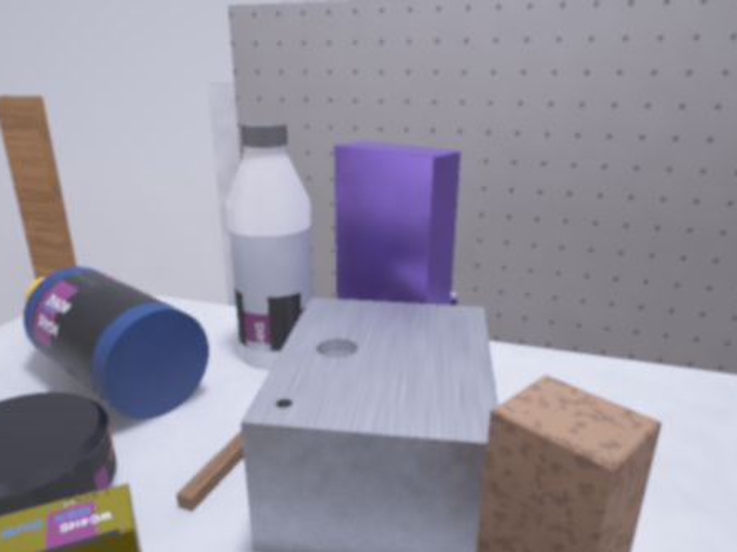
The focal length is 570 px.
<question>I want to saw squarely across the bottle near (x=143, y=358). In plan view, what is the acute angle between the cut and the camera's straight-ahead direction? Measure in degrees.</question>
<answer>41°</answer>
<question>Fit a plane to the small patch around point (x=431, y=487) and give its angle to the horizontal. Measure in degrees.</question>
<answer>90°</answer>
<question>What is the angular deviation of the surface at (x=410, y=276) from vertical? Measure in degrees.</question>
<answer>0°</answer>
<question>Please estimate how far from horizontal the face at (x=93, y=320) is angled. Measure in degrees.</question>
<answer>37°</answer>
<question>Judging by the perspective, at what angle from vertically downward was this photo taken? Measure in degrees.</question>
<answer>70°</answer>
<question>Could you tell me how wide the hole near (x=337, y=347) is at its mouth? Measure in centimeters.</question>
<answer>2.1 cm</answer>
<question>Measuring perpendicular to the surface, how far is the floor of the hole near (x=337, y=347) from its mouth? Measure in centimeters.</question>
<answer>0.7 cm</answer>
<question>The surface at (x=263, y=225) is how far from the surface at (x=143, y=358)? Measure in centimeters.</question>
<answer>10.9 cm</answer>
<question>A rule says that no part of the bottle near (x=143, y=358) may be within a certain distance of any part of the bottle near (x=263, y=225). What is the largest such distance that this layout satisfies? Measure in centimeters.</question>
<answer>3.7 cm</answer>
